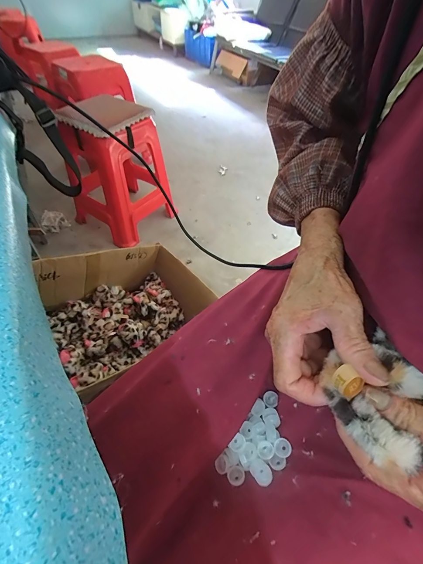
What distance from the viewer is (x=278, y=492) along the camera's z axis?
0.813 feet

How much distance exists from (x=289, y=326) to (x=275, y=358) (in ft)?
0.091

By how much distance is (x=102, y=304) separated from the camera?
2.903 ft

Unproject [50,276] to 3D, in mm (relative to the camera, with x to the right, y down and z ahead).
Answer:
(-450, -14, 782)

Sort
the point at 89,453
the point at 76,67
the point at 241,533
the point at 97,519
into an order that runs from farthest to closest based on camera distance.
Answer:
1. the point at 76,67
2. the point at 241,533
3. the point at 89,453
4. the point at 97,519

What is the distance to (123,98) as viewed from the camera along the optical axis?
1.485 meters

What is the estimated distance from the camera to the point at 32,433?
4.94 inches

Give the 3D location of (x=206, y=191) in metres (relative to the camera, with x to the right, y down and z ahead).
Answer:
(-0.033, -0.547, 1.695)

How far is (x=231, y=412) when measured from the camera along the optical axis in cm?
28.0

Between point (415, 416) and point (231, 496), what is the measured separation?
17.9 cm

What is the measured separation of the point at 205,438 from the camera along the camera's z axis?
26.7 cm

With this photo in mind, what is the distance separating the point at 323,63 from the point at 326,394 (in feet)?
0.895

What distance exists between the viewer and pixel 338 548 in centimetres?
20.9

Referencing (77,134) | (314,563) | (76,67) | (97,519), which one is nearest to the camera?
(97,519)

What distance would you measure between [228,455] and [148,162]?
1889 millimetres

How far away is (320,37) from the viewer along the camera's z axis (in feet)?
0.794

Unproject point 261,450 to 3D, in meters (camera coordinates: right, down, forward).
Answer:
(0.050, 0.170, 0.281)

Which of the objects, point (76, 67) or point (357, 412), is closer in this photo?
point (357, 412)

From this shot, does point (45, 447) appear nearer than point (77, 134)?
Yes

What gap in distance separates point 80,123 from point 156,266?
579 mm

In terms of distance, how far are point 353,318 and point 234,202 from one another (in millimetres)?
1452

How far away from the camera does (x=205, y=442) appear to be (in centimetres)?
26.5

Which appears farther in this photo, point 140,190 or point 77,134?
point 140,190
